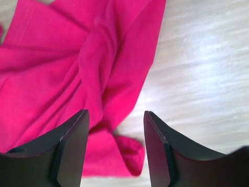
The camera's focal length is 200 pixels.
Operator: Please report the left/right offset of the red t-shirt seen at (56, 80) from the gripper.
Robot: left by 8.0 centimetres
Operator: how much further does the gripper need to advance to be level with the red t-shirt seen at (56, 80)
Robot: roughly 9.7 centimetres
